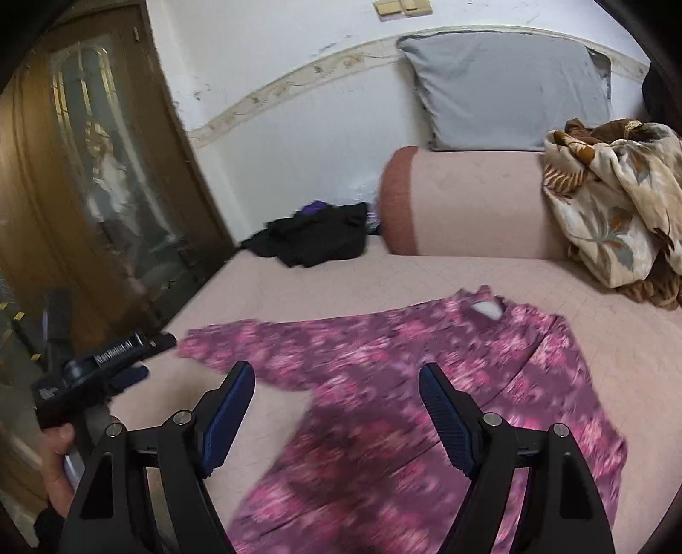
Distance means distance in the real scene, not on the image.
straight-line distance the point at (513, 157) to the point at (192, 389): 33.4 inches
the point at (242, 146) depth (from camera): 36.4 inches
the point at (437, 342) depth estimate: 13.5 inches
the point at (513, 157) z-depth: 17.5 inches
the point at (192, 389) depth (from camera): 16.4 inches
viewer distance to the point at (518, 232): 17.7 inches
